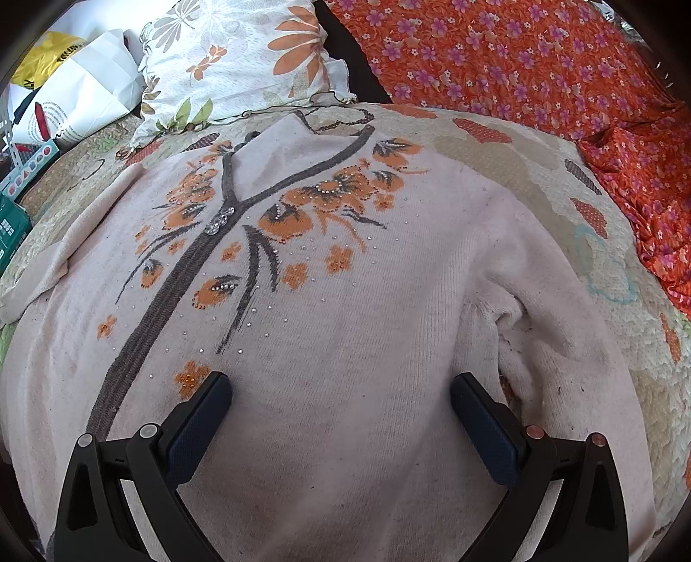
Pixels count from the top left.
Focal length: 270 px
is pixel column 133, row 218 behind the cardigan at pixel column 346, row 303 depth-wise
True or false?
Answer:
True.
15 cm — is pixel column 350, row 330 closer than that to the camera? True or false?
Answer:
True.
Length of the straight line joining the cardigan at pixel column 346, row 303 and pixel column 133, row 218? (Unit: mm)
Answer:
Around 230 mm.
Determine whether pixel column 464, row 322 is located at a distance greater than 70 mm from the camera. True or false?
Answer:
True.
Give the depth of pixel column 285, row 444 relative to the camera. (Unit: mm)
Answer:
Around 91 mm.
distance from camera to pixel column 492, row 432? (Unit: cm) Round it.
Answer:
Around 7 cm.
